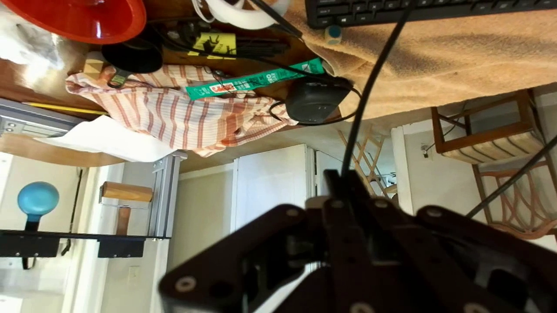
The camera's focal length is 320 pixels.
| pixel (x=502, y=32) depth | 44 cm. |
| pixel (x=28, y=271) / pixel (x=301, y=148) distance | 288 cm. |
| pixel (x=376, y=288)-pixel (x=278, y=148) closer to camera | Pixel (x=376, y=288). |
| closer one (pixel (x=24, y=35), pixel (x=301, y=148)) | Pixel (x=24, y=35). |
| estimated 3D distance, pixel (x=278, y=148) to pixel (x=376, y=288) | 335 cm. |
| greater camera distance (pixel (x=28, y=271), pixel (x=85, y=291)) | Pixel (x=28, y=271). |
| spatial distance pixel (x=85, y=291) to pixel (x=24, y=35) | 284 cm. |
